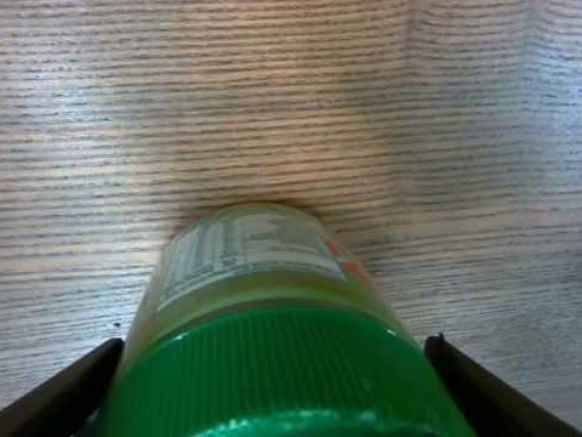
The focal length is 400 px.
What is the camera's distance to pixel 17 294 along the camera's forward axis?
12.0cm

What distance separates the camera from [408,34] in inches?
4.41

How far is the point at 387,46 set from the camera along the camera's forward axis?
0.112m

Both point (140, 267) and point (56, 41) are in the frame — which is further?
point (140, 267)

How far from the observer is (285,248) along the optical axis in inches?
3.43

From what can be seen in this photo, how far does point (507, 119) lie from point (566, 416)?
0.137 m

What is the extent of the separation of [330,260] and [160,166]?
0.059 meters

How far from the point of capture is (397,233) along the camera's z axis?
13.2cm

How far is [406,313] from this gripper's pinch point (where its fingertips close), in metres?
0.067

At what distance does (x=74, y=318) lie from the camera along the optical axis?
126 millimetres

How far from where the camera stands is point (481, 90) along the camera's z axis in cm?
12.0

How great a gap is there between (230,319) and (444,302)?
0.104 m

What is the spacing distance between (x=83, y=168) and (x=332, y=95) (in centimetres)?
7.5

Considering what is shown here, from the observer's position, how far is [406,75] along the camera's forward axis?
116mm

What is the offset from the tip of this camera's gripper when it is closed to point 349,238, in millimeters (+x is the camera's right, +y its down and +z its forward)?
(23, -27, 35)

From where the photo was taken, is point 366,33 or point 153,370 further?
point 366,33

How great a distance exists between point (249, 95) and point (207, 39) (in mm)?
18

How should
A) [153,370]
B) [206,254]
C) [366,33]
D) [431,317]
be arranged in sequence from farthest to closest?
[431,317] > [366,33] > [206,254] > [153,370]

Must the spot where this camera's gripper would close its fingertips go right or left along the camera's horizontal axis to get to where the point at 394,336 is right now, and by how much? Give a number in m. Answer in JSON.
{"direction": "right", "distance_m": 0.022}

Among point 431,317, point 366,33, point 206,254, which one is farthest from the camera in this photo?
point 431,317

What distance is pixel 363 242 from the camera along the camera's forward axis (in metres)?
0.131

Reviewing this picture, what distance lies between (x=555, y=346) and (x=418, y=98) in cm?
11.7

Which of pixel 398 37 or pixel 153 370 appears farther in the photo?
pixel 398 37

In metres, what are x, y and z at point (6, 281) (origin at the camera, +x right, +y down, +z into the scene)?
(-0.088, 0.019, 0.118)

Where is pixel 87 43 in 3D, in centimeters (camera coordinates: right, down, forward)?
(-5.3, -4.6, 10.1)

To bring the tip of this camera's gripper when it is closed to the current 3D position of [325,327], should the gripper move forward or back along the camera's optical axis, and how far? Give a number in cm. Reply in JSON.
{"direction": "back", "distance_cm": 3.2}

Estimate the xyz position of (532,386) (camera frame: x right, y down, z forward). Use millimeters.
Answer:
(100, 69, 164)
